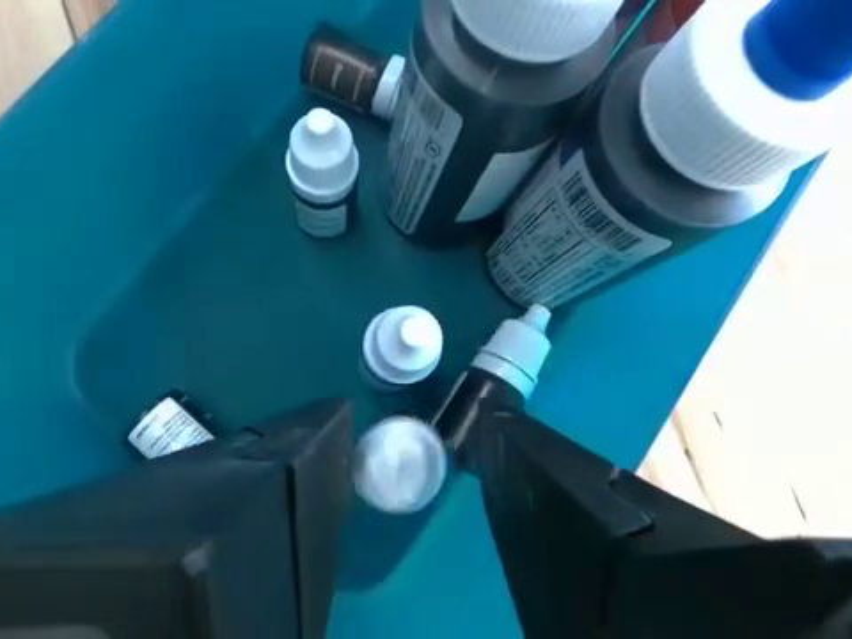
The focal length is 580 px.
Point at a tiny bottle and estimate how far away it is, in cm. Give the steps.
Location: (348, 73)
Opposite edges: (339, 102), (363, 46)
Apparent span = √((363 − 339)² + (102 − 46)²) = 61 px
Real span ≈ 1.6 cm
Depth = focal length × real span ÷ apparent span = 580 × 1.6 ÷ 61 = 15.2 cm
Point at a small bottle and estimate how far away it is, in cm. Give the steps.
Location: (322, 158)
Opposite edges: (288, 173), (357, 173)
Apparent span = 357 − 288 = 69 px
Real span ≈ 1.7 cm
Depth = focal length × real span ÷ apparent span = 580 × 1.7 ÷ 69 = 14.3 cm
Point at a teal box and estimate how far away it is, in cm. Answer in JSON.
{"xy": [96, 274], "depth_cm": 15.1}
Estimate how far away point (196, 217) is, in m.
0.167
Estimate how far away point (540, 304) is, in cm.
15.5
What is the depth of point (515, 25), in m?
0.086
